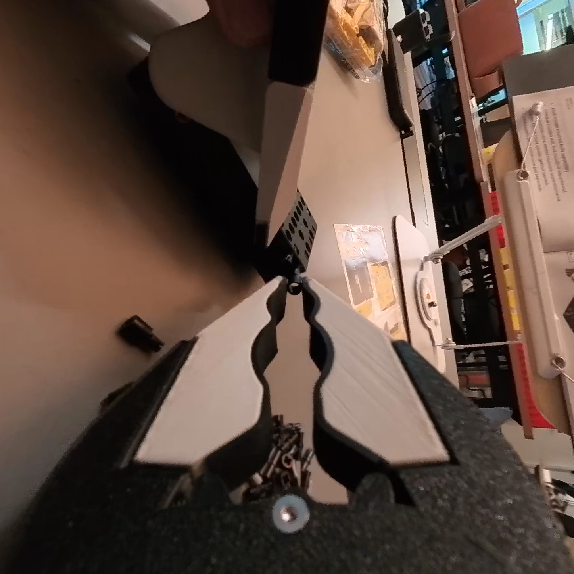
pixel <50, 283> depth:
10.8 cm
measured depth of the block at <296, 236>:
17.0 cm
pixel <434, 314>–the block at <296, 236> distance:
36.8 cm
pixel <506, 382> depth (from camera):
149.8 cm
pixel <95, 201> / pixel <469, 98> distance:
210.9 cm
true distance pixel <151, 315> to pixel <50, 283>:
3.5 cm
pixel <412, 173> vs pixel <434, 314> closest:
pixel <434, 314>
